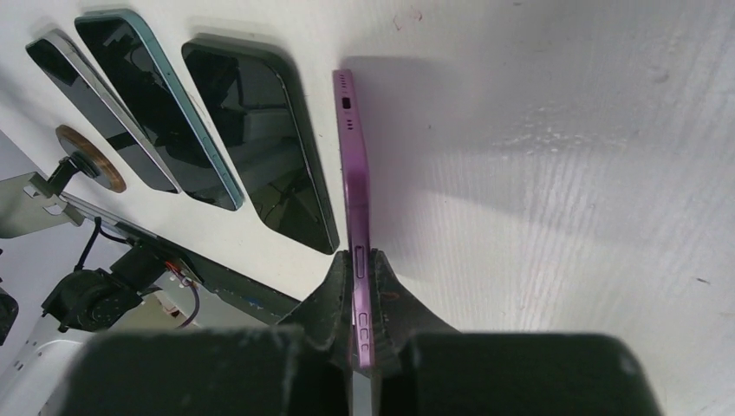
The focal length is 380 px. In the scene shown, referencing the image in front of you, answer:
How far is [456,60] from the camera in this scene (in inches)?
5.05

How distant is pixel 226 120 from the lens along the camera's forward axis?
0.711ft

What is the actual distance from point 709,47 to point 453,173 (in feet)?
0.293

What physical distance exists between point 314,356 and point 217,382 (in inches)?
0.48

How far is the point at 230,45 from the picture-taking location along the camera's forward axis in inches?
7.10

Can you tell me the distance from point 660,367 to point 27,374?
67.0 centimetres

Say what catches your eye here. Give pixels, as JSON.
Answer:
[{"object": "purple phone", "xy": [351, 182]}]

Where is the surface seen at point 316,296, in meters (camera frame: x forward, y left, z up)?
(0.095, 0.013, -0.022)

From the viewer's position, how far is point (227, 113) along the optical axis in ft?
0.693

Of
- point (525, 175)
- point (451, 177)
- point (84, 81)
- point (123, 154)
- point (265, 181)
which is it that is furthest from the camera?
point (123, 154)

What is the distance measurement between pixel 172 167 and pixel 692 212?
12.84 inches

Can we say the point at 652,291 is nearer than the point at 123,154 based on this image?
Yes

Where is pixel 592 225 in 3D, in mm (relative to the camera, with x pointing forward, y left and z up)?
(144, -87, -6)

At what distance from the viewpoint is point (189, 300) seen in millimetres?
672

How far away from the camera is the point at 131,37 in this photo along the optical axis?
8.37 inches

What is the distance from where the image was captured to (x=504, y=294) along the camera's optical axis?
0.204 metres

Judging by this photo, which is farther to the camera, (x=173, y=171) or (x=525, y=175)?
(x=173, y=171)

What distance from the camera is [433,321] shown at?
0.079m
